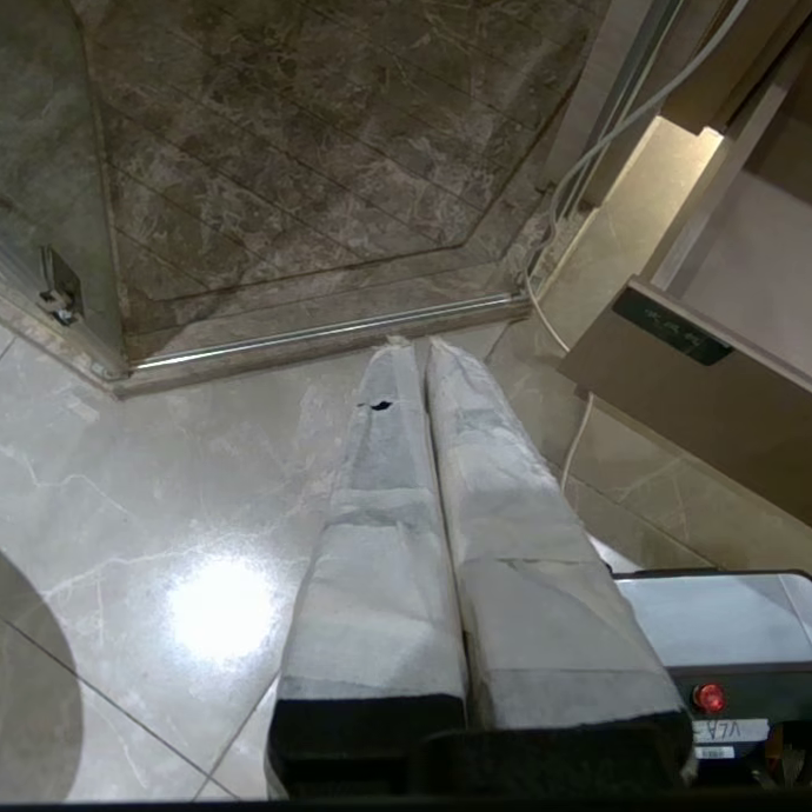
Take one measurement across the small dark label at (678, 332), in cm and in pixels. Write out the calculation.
Physical size ≈ 10.0 cm
Edges: (618, 297), (722, 358)
Size in pixels = √((722 - 618)² + (358 - 297)²) = 121 px
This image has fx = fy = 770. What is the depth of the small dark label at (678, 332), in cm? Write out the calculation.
Depth = focal length · physical size / size in pixels = 770 · 10.0 / 121 = 63.6 cm
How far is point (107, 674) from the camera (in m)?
1.007
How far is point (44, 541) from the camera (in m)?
1.047
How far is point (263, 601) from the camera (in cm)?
102.8
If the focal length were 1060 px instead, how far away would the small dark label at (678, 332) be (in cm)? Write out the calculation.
Depth = focal length · physical size / size in pixels = 1060 · 10.0 / 121 = 87.6 cm
